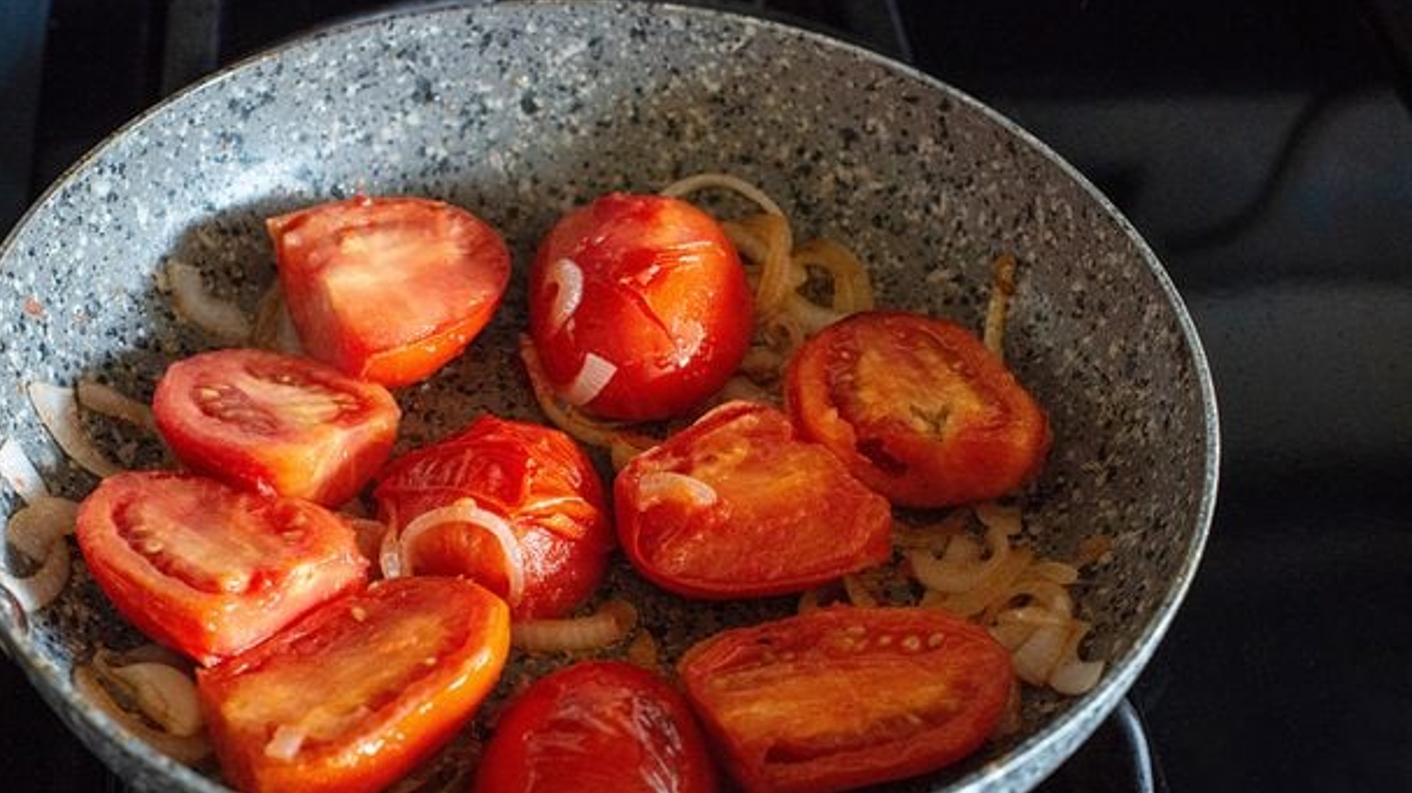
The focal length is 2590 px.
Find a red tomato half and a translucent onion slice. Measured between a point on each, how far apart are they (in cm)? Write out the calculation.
Red tomato half: at (847, 698), depth ≈ 49.2 cm
Translucent onion slice: at (464, 519), depth ≈ 52.1 cm
Offset in the image plane ≈ 8.2 cm
Depth offset = 52.1 − 49.2 = 2.9 cm
Distance = √(offset in the image plane² + depth offset²) = √(8.2² + 2.9²) = 8.7 cm
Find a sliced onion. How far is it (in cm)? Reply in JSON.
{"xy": [138, 724], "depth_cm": 50.0}
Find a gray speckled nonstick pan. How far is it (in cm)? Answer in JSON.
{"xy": [526, 168], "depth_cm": 61.0}
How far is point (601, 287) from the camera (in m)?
0.561
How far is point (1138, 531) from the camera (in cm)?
52.6
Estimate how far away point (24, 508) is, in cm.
52.6
